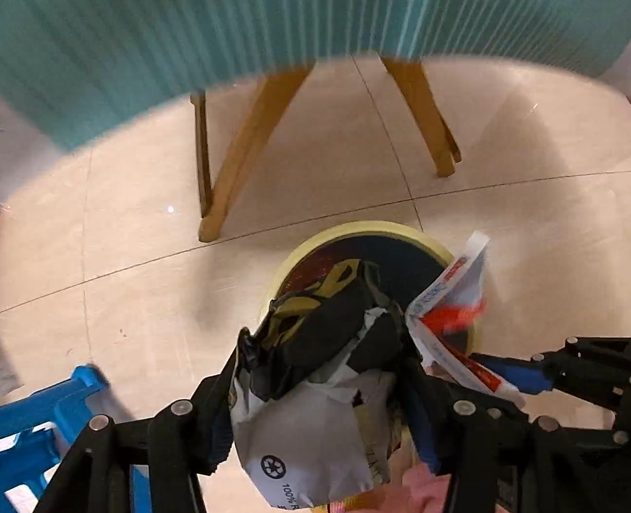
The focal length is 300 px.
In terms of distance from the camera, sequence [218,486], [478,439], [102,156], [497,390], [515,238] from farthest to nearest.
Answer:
[102,156], [515,238], [218,486], [497,390], [478,439]

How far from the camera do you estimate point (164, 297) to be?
0.577 metres

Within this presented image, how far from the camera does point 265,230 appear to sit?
0.594 metres

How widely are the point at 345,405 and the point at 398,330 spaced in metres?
0.034

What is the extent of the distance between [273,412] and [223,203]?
39.2 centimetres

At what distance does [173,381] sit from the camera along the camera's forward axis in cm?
53.5

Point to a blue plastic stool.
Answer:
[8, 455]

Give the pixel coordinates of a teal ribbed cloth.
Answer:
(237, 21)

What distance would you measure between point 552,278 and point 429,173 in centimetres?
38.9

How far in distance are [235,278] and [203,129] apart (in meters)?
0.301

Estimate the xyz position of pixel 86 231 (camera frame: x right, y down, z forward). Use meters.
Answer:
(-0.612, -0.073, 0.629)

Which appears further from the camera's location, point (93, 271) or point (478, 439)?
point (93, 271)

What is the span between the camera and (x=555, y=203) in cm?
58.0

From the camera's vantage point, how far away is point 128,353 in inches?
21.71

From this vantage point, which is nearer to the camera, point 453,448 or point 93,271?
point 453,448

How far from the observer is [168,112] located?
0.699 metres

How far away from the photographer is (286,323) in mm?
105

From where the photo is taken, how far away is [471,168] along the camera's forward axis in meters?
0.602

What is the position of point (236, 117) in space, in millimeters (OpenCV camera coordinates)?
(-203, -352, 685)
